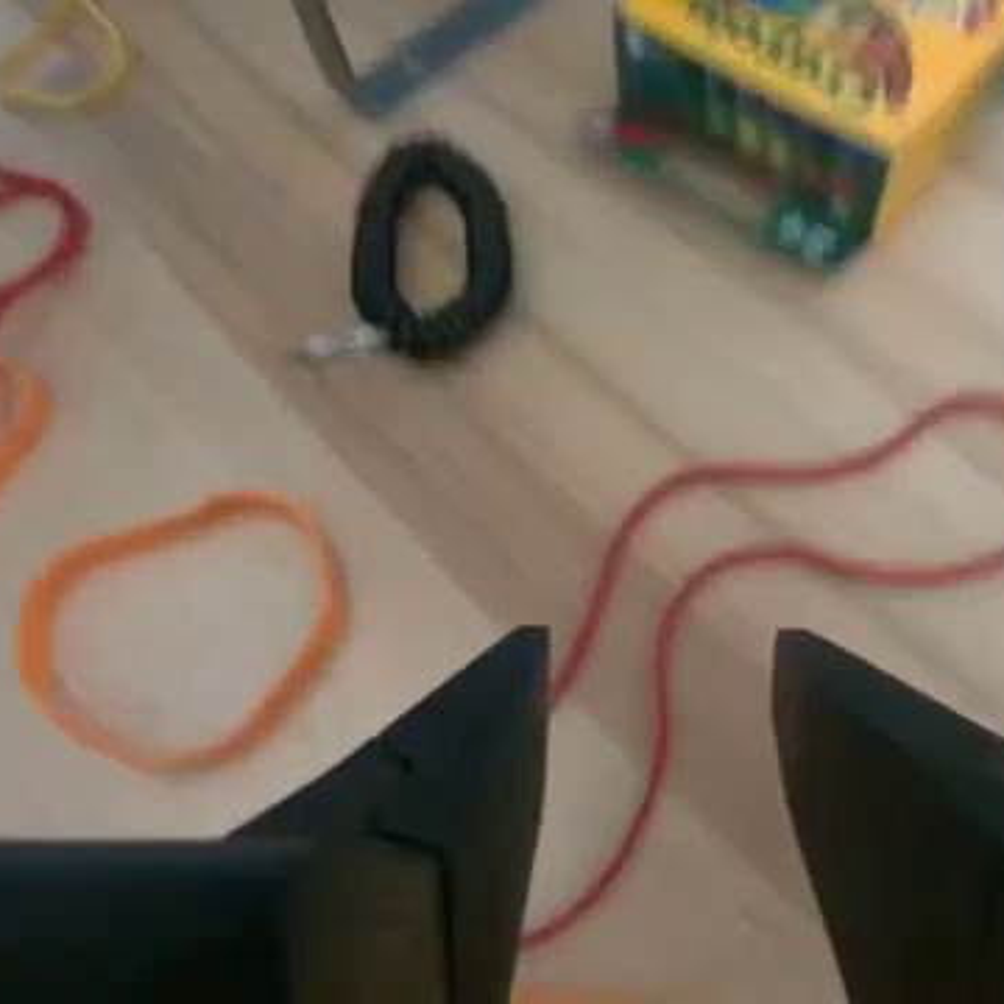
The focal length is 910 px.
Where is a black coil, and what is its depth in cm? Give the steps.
Location: (422, 165)
Edges: (355, 251), (511, 251)
Span in the image = 511 − 355 = 156 px
True span ≈ 3.5 cm
Depth = focal length × true span ÷ span in the image = 910 × 3.5 ÷ 156 = 20.4 cm
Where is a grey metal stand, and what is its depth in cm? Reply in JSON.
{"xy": [372, 87], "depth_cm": 22.7}
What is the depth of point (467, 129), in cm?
22.2
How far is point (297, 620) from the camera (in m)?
0.17
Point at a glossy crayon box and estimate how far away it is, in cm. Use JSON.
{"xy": [796, 99], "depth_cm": 18.1}
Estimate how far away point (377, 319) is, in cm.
19.3
